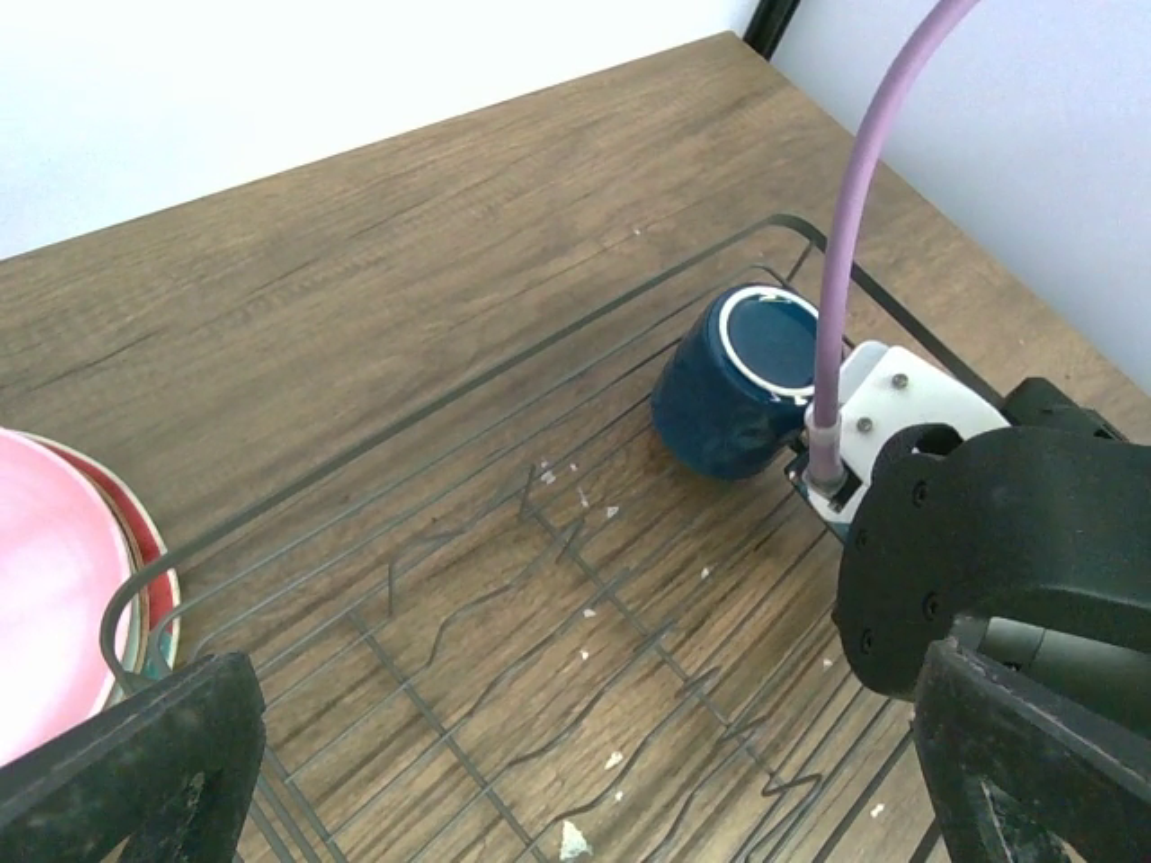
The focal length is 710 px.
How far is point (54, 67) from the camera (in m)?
0.35
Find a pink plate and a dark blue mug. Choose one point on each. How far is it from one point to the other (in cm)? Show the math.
Pink plate: pixel (45, 596), depth ≈ 30.0 cm
Dark blue mug: pixel (740, 378), depth ≈ 34.1 cm
Gap across the image ≈ 32.2 cm
Depth gap = 34.1 - 30.0 = 4.1 cm
Distance = √(gap across the image² + depth gap²) = √(32.2² + 4.1²) = 32.5 cm
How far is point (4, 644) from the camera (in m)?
0.29
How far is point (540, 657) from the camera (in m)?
0.37
